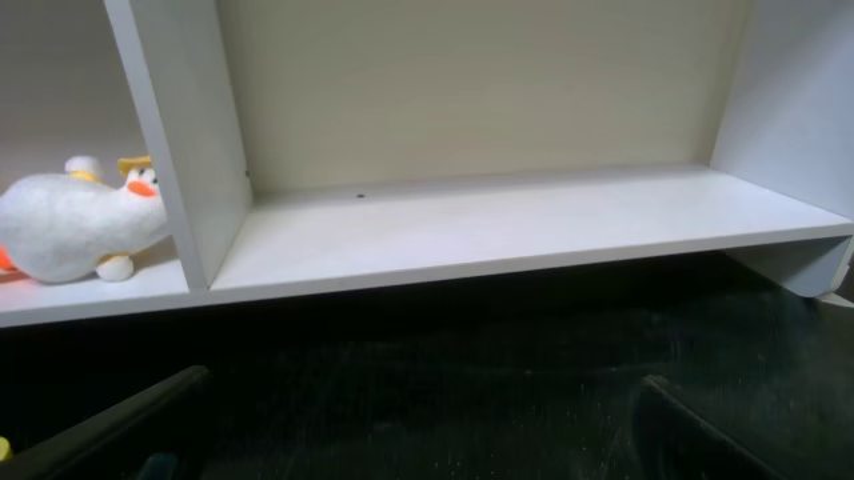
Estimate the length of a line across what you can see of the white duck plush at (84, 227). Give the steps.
Real span ~ 8.5 cm
Endpoints: (84, 158), (84, 276)
Apparent span = 276 - 158 = 118 px
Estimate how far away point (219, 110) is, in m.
0.359
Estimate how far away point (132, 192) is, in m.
0.298
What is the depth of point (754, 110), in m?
0.465
